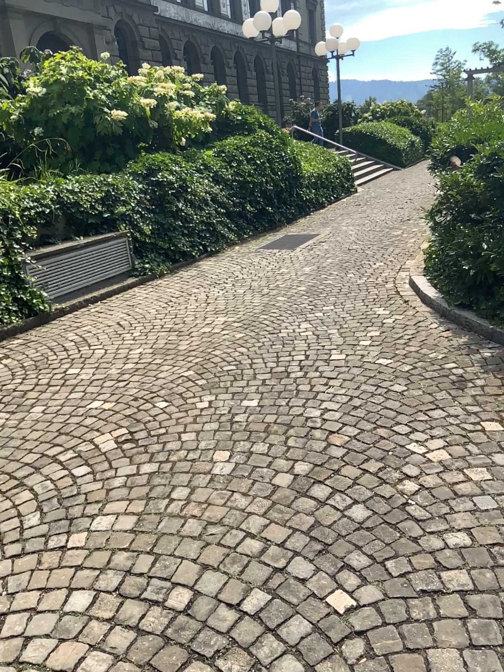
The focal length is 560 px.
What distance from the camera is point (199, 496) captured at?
2459 mm

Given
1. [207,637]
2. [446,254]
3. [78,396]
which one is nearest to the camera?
[207,637]

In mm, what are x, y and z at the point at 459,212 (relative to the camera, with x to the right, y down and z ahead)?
(1737, -966, 4664)

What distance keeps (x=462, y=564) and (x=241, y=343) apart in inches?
105

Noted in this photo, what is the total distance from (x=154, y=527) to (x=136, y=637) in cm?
53

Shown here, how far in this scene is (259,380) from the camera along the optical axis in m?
3.61

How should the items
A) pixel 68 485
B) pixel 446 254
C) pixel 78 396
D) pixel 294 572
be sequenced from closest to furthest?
1. pixel 294 572
2. pixel 68 485
3. pixel 78 396
4. pixel 446 254

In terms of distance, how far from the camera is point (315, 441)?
2.81 meters

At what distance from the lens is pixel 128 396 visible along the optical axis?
3.59 meters

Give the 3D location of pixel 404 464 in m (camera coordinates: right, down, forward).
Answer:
(0.69, 0.62, 2.53)

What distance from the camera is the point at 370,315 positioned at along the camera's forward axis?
4.67 m

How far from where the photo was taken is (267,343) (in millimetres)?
4285

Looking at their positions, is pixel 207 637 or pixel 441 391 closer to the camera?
pixel 207 637

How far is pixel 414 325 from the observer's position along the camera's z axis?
14.2 feet

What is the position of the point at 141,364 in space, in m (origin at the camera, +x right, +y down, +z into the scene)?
(-0.81, 0.27, 4.18)

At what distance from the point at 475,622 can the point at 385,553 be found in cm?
37

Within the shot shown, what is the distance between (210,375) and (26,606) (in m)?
2.01

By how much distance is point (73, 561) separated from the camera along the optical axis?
7.03ft

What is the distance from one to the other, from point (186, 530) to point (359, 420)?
116 cm

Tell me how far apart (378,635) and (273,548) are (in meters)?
0.51

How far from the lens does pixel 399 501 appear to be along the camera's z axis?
7.50ft
